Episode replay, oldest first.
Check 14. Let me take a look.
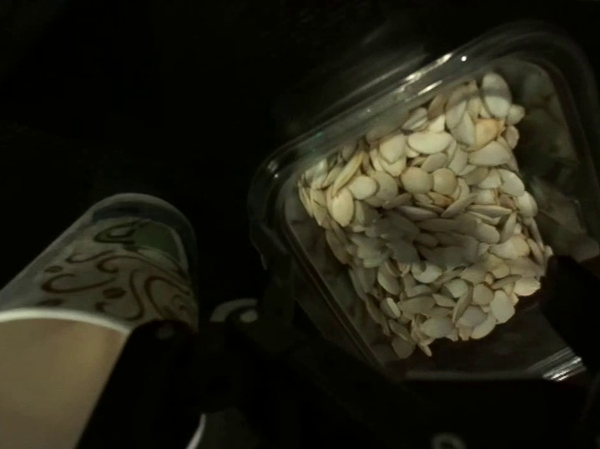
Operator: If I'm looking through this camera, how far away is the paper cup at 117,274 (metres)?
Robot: The camera is 0.162 metres from the paper cup at 117,274.
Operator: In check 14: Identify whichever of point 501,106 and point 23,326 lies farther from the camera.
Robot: Point 501,106 is further.
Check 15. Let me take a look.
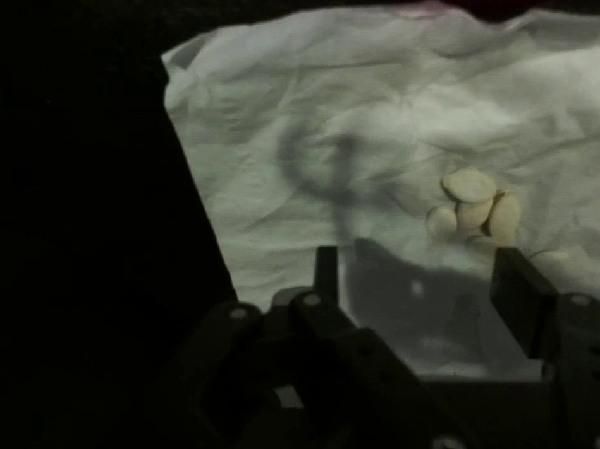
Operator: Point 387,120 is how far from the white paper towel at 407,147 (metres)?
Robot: It's about 0.013 metres.
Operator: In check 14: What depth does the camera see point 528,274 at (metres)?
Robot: Roughly 0.251 metres from the viewpoint.
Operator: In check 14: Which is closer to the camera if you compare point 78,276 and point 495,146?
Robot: I'd say point 78,276.
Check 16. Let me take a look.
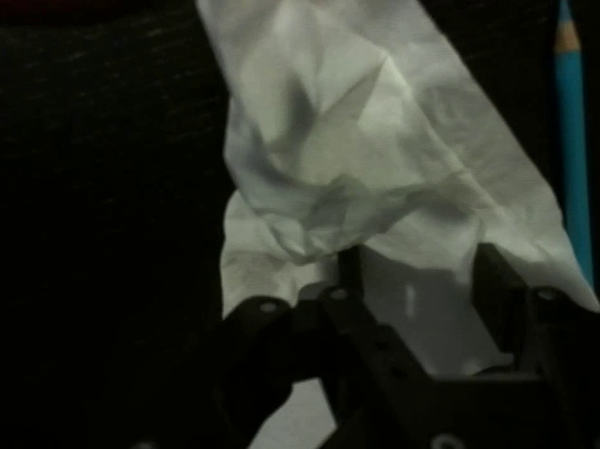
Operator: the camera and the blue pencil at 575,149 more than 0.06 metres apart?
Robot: yes
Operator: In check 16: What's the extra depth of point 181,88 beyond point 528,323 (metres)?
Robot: Something like 0.028 metres.
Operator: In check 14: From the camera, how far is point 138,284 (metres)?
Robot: 0.163 metres or so.
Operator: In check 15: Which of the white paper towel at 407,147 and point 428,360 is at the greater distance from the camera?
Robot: It's point 428,360.
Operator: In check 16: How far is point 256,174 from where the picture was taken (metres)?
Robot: Looks like 0.139 metres.
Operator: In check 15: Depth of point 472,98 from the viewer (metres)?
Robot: The depth is 0.160 metres.
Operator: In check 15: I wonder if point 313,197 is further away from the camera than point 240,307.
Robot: yes
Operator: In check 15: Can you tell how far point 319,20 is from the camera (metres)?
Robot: Depth: 0.147 metres.
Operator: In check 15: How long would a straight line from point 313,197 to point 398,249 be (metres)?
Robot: That's roughly 0.044 metres.
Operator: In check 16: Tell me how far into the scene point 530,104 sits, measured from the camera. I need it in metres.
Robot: The camera is 0.145 metres from point 530,104.
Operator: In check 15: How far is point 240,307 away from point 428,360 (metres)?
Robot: Roughly 0.143 metres in a straight line.
